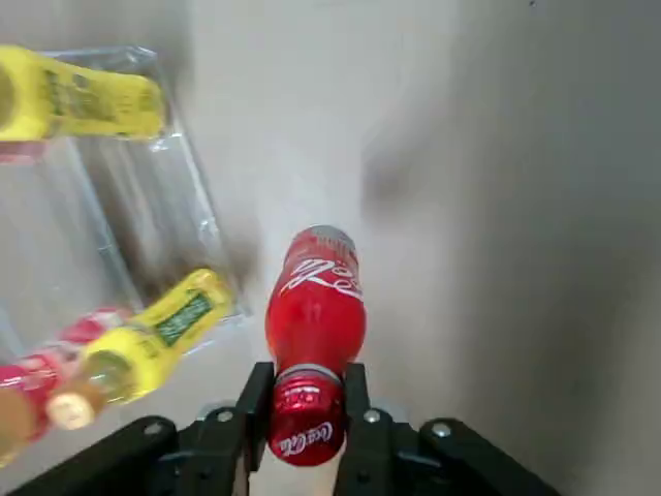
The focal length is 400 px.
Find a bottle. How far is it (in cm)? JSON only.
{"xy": [313, 309], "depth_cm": 18.2}
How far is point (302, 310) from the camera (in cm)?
18.2
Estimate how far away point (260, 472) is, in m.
0.557
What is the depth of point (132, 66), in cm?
41.8
